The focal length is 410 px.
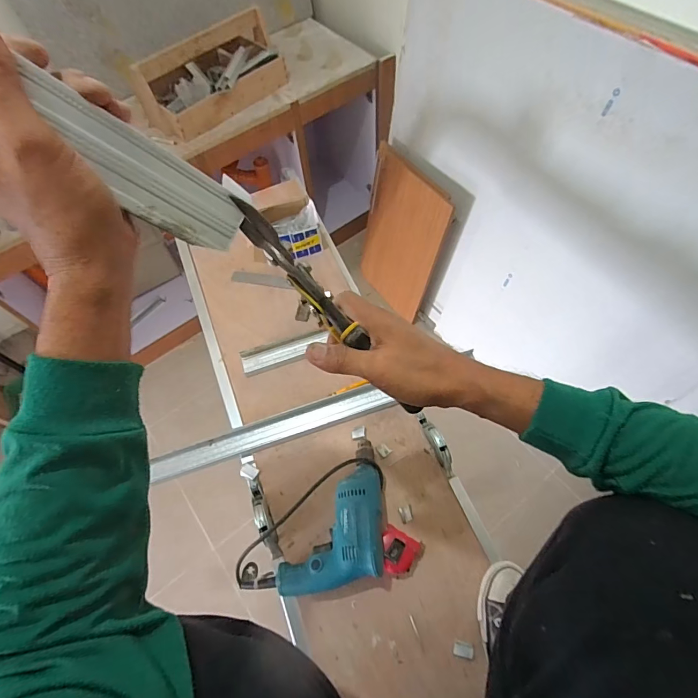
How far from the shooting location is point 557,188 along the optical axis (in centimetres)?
117.2

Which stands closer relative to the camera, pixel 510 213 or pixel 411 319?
pixel 510 213

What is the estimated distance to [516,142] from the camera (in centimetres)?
119.5

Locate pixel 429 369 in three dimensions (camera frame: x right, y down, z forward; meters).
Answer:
(0.065, 0.016, 0.329)

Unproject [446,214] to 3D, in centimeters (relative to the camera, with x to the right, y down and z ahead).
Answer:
(34.1, -47.2, 142.2)

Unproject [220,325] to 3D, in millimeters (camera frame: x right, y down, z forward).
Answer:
(-275, -51, 870)

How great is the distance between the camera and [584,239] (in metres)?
1.19

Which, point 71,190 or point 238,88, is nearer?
point 71,190

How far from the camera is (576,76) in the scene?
98.1cm

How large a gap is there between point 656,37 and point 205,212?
108.5cm

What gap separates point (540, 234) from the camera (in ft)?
4.23

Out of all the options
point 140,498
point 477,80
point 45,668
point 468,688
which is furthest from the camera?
point 477,80

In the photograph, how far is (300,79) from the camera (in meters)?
1.44

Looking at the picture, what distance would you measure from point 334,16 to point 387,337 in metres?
1.86

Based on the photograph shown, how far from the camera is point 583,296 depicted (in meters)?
1.27

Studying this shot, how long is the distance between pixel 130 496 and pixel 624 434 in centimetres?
35.6

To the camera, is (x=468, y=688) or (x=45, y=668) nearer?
(x=45, y=668)

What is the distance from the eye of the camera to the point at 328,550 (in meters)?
0.62

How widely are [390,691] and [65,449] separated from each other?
0.58 m

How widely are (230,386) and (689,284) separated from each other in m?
1.12

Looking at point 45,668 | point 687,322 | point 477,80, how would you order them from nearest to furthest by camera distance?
point 45,668, point 687,322, point 477,80

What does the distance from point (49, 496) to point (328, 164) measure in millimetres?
2158

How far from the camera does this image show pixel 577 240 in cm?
121.0
